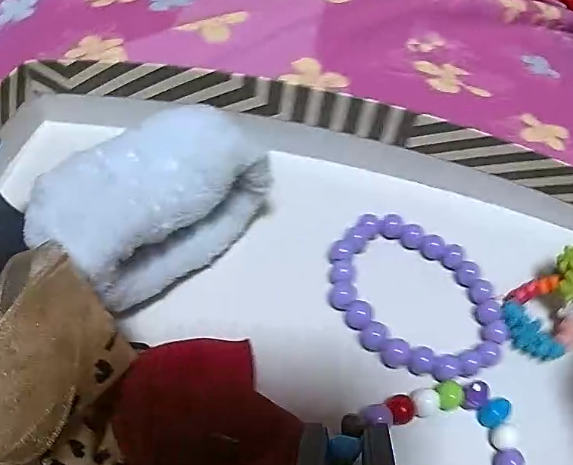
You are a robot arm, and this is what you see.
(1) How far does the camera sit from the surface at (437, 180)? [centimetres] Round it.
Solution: Roughly 20 cm from the viewpoint.
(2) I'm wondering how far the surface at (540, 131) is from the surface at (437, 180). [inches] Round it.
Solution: It's about 5 in.
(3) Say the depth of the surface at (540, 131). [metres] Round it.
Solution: The camera is 0.26 m from the surface at (540, 131).
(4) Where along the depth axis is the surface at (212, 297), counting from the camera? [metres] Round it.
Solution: The camera is 0.16 m from the surface at (212, 297).
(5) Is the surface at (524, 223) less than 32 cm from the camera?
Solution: Yes.
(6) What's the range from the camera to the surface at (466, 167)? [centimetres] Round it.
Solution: The camera is 19 cm from the surface at (466, 167).
